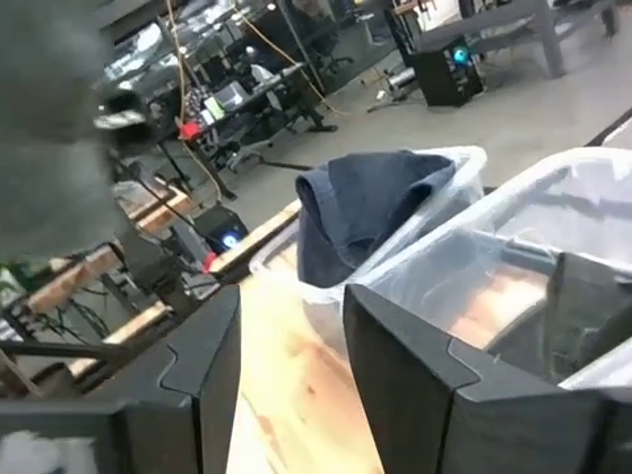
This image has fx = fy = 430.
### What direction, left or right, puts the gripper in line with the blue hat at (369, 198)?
right

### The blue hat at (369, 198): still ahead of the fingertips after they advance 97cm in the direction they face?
no

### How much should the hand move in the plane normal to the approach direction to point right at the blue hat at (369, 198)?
right: 11.8cm; down: 8.2cm

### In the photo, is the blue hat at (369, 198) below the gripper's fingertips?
no

